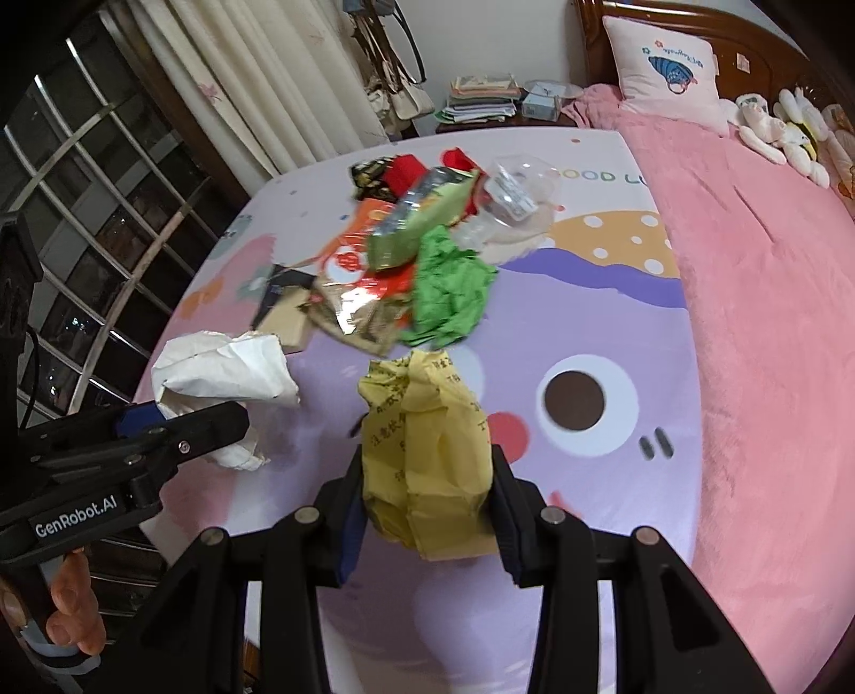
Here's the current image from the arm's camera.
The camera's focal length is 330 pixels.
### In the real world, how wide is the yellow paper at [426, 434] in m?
0.040 m

